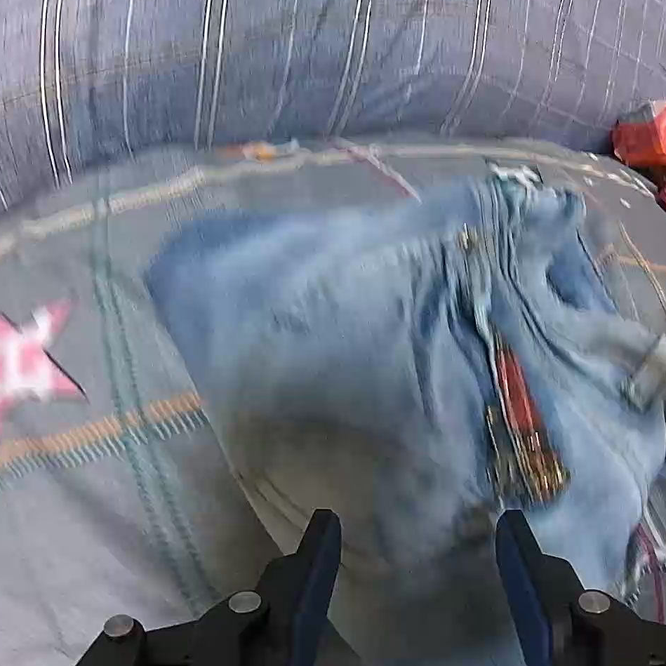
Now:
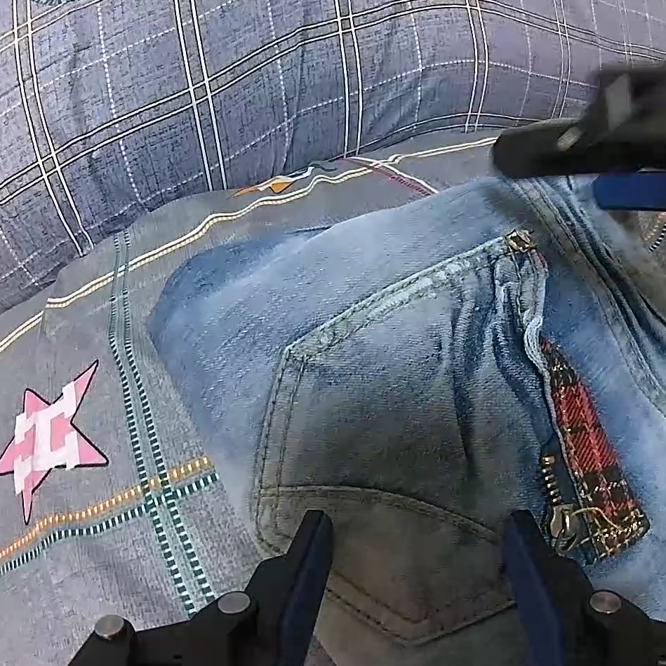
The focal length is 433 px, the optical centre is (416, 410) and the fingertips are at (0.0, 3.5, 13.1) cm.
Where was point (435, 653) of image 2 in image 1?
[395, 589]
